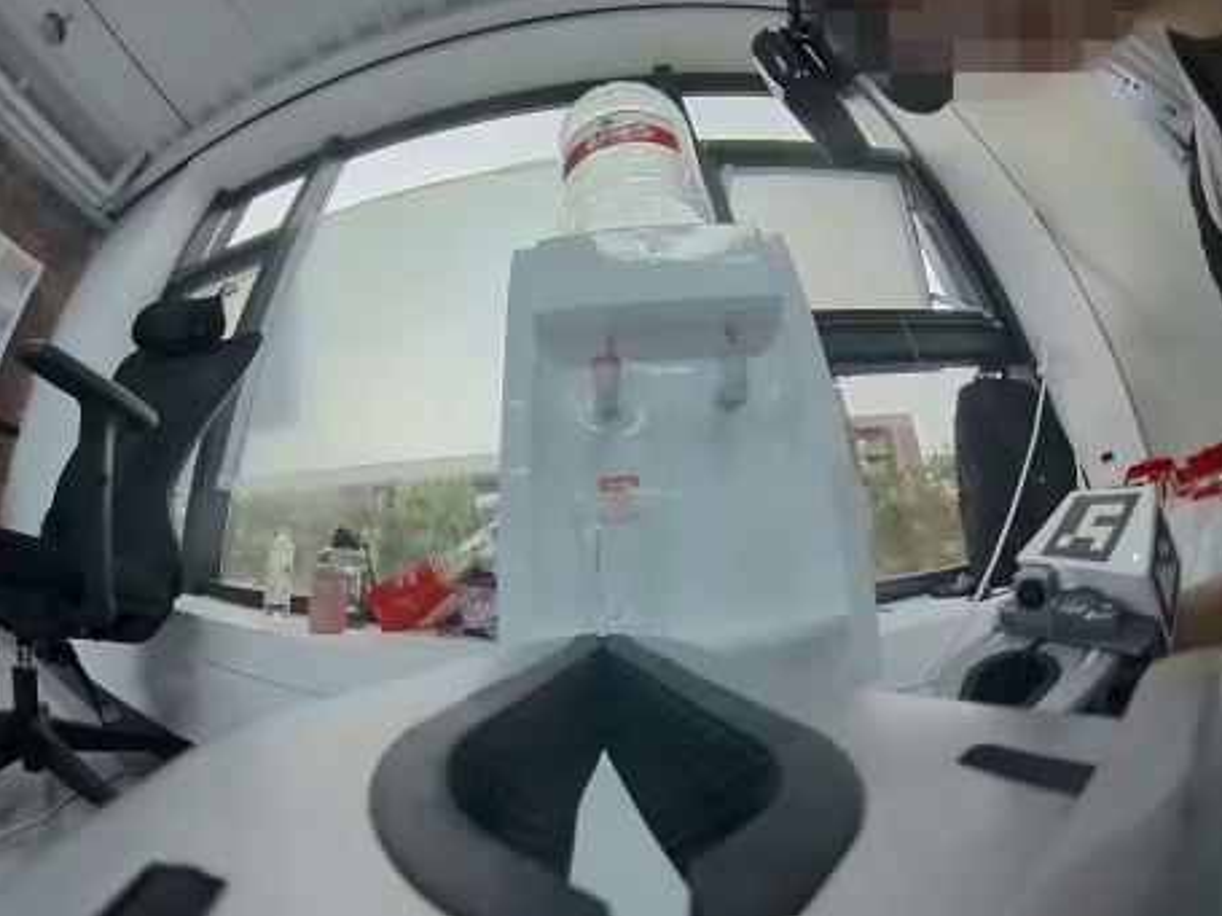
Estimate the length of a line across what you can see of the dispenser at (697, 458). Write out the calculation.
Actual size ≈ 29.6 cm
Edge pixels: (500, 458), (850, 458)
Apparent size = 850 - 500 = 350 px
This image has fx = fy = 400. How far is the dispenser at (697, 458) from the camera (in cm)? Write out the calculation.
Distance from the camera = focal length × actual size / apparent size = 400 × 29.6 / 350 = 33.8 cm
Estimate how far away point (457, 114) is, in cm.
156.6
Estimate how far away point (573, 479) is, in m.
0.347
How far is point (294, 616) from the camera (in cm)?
82.6
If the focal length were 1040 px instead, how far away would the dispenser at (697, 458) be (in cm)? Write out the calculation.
Distance from the camera = focal length × actual size / apparent size = 1040 × 29.6 / 350 = 88.0 cm
